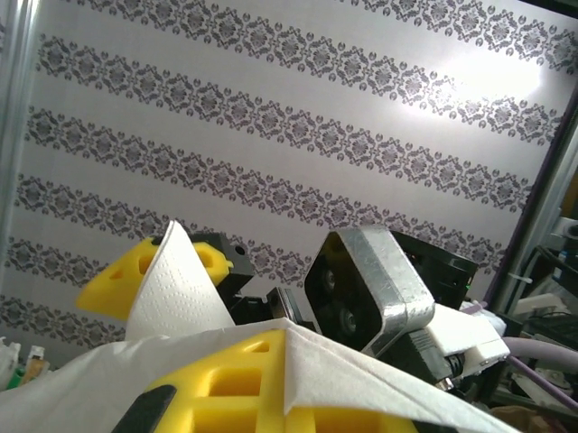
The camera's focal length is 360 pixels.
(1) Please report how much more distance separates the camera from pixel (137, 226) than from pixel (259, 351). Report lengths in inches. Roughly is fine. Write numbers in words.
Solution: twenty-five inches
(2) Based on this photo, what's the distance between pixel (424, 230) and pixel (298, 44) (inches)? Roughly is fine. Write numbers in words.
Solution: seventeen inches
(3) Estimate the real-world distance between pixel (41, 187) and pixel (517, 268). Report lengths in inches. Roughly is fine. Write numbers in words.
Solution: thirty-seven inches
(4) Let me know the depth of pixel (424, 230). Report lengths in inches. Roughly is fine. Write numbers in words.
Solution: twenty-eight inches
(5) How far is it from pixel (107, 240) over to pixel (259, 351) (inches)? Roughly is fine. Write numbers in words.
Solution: twenty-nine inches
